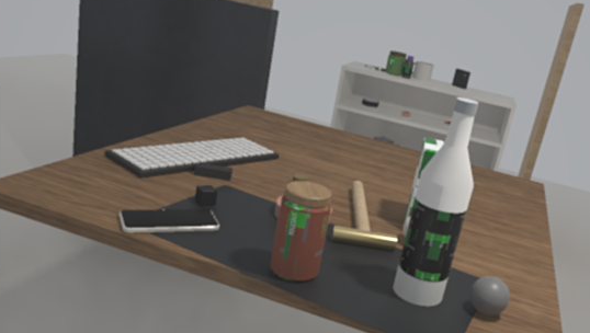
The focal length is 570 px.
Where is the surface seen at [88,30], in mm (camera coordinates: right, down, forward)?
(-881, -587, 2580)

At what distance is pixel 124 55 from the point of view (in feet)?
8.340

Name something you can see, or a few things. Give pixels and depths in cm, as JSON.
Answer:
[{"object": "block", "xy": [213, 171], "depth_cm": 117.0}, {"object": "jar", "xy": [301, 231], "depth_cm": 79.5}, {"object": "hammer", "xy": [362, 226], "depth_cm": 99.4}]

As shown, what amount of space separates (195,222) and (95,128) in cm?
191.1

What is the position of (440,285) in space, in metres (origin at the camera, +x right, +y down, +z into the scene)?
(0.212, 0.174, 0.808)

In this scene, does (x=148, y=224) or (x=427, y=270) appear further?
(x=148, y=224)

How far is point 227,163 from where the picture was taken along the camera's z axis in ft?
4.113

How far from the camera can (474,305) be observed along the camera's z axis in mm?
805

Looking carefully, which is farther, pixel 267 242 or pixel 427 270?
pixel 267 242

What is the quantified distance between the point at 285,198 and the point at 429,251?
216mm

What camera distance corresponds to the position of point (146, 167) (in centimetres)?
112.8

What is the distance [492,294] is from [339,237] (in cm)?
28.0

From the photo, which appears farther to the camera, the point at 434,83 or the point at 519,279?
the point at 434,83

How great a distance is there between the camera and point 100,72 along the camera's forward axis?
2610 mm

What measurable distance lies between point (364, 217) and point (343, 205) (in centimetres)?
11.8

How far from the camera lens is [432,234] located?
77.8 cm

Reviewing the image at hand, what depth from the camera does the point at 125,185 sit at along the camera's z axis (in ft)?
3.510

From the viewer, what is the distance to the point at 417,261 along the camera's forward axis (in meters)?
0.797
